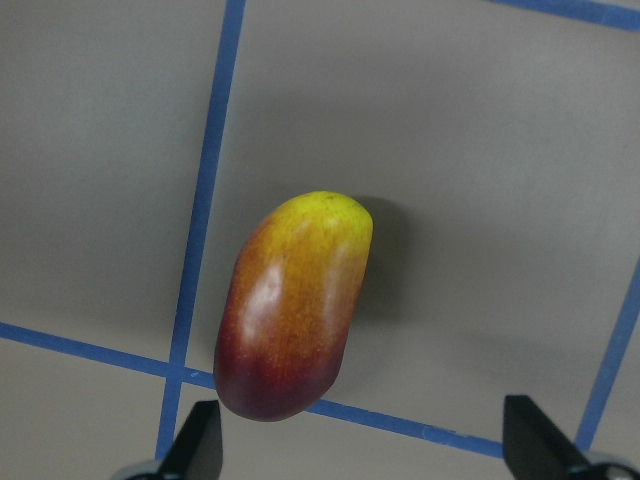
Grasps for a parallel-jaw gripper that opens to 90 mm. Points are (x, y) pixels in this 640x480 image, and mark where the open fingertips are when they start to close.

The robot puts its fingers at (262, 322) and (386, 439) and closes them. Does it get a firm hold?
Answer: No

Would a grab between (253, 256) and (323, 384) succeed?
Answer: No

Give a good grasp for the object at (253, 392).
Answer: [[215, 279], [373, 321]]

